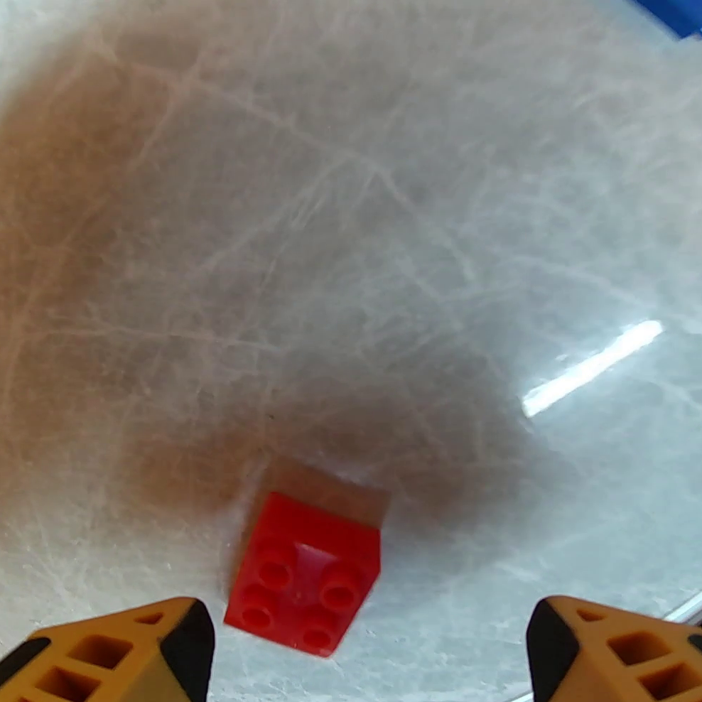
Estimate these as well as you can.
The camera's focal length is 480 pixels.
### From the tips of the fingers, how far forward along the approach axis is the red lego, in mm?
13

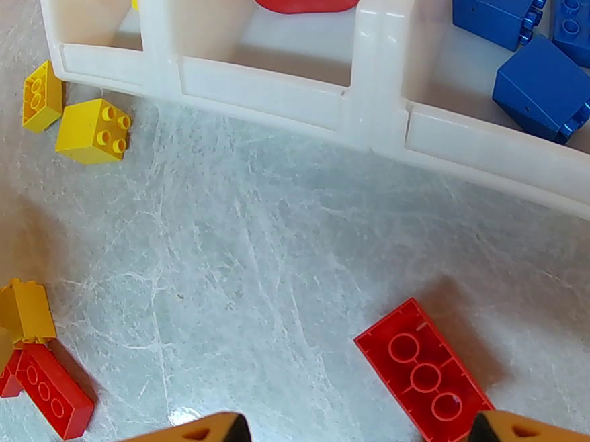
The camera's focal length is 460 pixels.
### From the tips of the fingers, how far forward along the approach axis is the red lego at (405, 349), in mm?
76

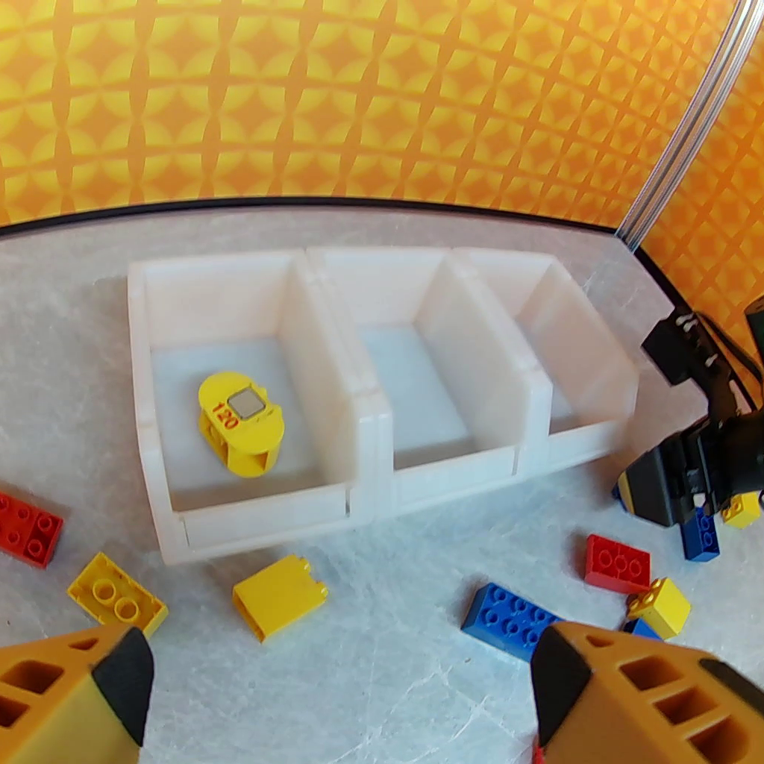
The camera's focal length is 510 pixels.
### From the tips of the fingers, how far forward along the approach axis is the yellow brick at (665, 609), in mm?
105

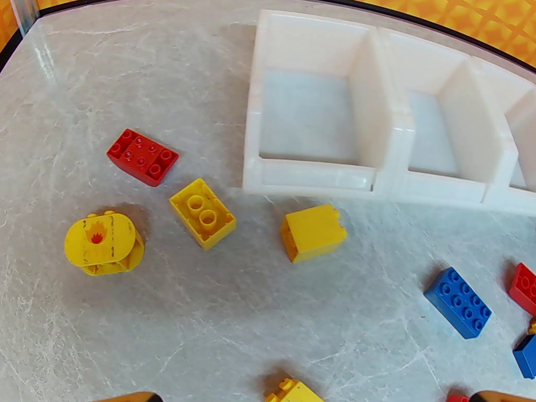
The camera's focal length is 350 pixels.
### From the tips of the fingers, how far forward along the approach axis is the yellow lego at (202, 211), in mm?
185

